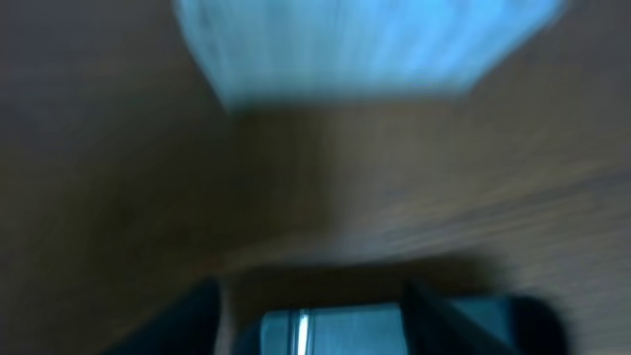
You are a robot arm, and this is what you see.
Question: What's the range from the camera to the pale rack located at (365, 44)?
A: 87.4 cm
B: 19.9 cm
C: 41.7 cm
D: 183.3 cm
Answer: B

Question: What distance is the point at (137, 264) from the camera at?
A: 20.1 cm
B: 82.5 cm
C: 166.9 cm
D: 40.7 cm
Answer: A

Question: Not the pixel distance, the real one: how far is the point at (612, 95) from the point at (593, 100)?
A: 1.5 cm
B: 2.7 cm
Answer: A

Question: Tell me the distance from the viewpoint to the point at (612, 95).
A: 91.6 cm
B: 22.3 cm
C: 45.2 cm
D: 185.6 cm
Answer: B

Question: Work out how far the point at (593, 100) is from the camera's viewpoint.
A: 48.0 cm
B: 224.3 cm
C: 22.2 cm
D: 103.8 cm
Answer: C

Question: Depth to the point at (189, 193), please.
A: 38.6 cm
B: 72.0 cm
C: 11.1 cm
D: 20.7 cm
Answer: D

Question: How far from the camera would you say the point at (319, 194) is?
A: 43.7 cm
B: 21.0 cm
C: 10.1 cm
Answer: B

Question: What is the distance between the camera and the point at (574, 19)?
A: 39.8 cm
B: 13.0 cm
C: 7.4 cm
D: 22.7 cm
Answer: D

